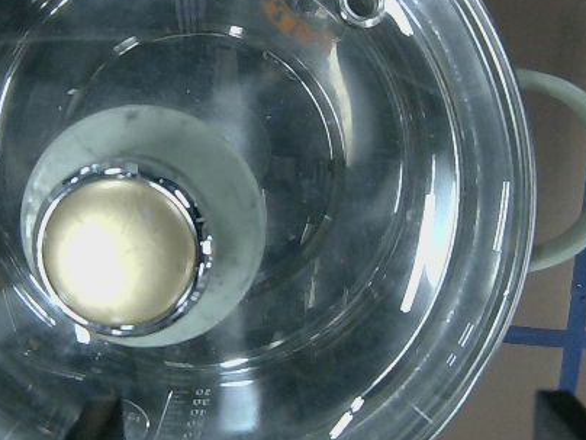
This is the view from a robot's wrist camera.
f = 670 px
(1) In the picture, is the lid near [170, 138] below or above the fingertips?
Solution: above
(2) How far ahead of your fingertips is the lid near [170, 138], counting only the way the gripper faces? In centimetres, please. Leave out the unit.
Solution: 3.6
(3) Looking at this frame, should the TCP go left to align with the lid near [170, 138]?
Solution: yes
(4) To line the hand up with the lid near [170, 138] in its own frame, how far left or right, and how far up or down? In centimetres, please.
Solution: left 4.1, up 6.1
